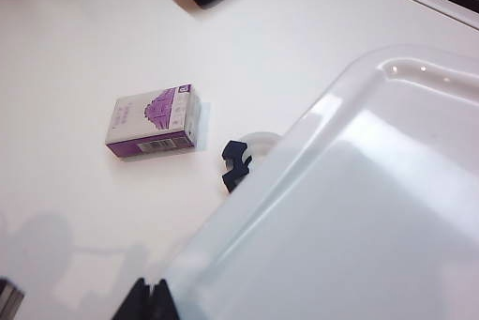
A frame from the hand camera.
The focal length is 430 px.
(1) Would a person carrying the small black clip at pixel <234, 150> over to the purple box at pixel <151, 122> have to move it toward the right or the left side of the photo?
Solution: left
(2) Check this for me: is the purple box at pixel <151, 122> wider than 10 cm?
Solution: nope
